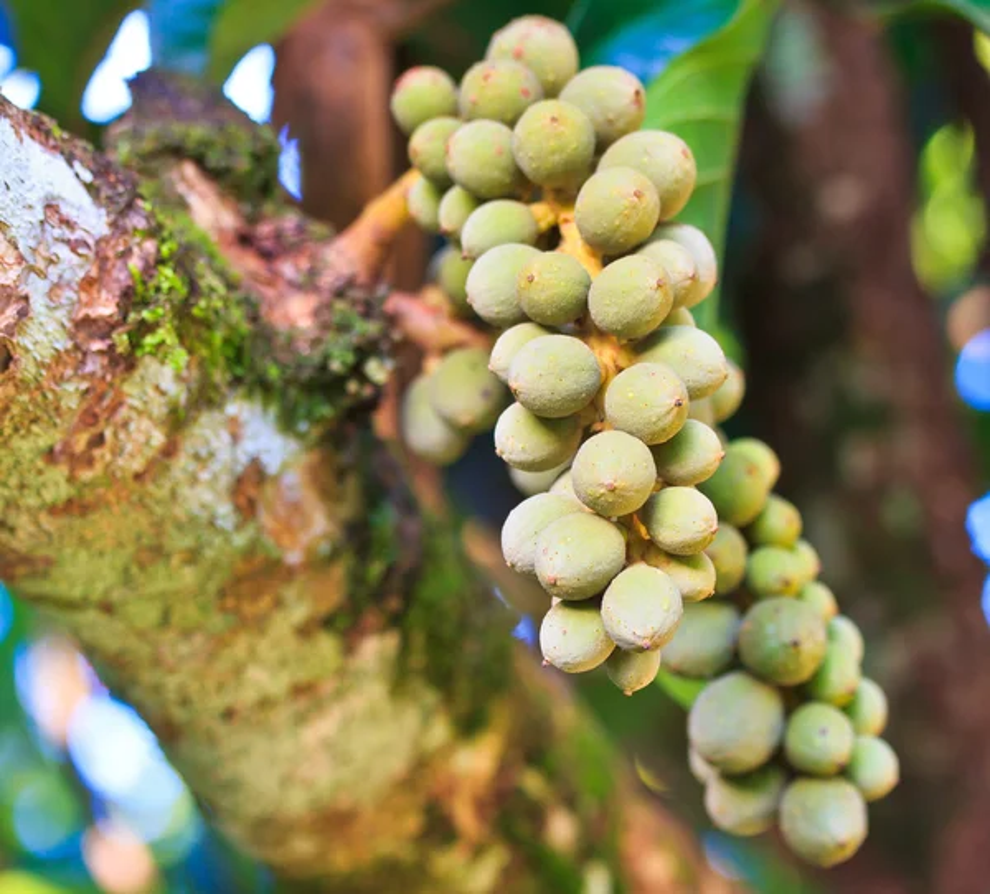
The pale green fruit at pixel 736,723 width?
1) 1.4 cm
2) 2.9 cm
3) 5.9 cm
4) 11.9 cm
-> 2) 2.9 cm
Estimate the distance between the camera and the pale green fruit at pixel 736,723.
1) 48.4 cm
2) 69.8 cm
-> 1) 48.4 cm
